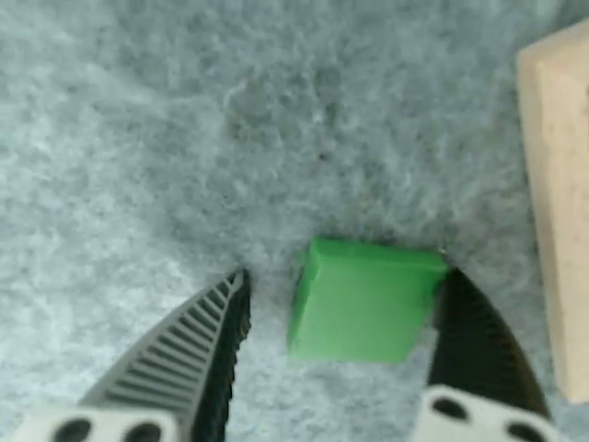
Which one's nearer, the spot at pixel (x=96, y=104) or the spot at pixel (x=484, y=274)? Answer in a sentence. I'd say the spot at pixel (x=96, y=104).
From this vantage point, how far off is the spot at pixel (x=377, y=226)? A rough figure will do. Answer in a sentence. It's about 4 in away.
Which sits further from the lens, the spot at pixel (x=140, y=296) or the spot at pixel (x=43, y=48)? Answer in a sentence. The farther one is the spot at pixel (x=140, y=296).
Give me the depth of the spot at pixel (x=87, y=221). A rough figure will do. Answer in a sentence. The spot at pixel (x=87, y=221) sits about 4 in away.
How far does the camera sit from the spot at pixel (x=415, y=253)? A rough figure will do. Tell me briefly. Approximately 4 in.
